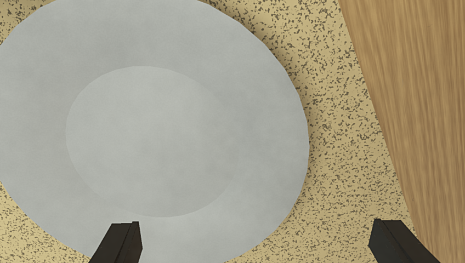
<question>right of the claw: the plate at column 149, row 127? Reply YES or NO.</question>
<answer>NO.</answer>
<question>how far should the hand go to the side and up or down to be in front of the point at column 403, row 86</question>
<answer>Right: 3.7 inches, up: 0.7 inches.</answer>
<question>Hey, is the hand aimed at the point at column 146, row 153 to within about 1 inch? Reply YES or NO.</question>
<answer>NO.</answer>
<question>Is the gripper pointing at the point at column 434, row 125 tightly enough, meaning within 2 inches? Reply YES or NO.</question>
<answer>NO.</answer>
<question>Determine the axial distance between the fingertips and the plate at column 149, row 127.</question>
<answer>Around 4.0 inches.</answer>
